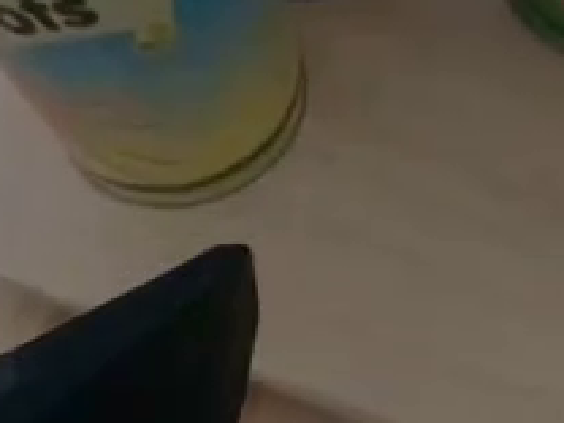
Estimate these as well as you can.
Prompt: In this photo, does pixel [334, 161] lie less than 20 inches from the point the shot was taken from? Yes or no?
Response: Yes.

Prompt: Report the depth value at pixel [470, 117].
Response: 9.6 inches.

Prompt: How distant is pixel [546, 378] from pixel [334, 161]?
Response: 3.2 inches.

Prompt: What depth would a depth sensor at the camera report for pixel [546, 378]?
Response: 8.3 inches.

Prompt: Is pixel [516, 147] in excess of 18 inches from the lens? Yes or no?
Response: No.

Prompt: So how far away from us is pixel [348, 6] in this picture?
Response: 10.4 inches.

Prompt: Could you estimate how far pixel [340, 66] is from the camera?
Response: 10.1 inches.

